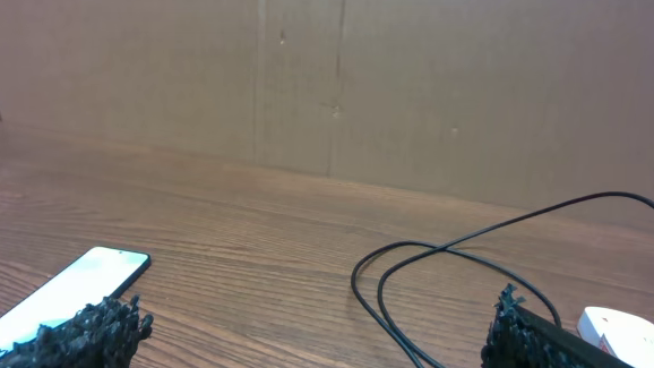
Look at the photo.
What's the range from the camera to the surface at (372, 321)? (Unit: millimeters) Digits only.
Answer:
352
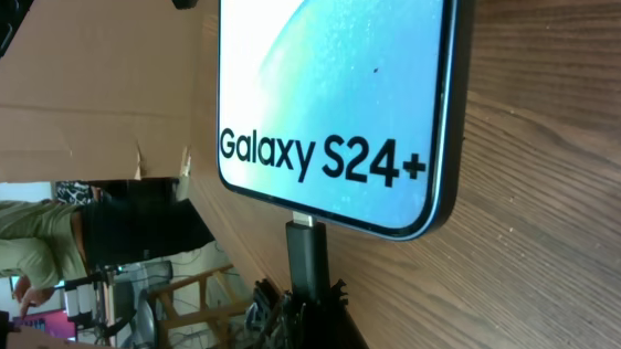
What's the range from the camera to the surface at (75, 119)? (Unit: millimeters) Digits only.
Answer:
717
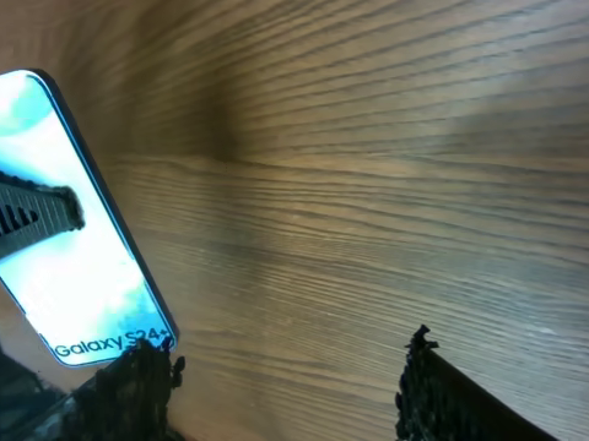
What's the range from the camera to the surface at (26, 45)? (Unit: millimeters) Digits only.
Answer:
401
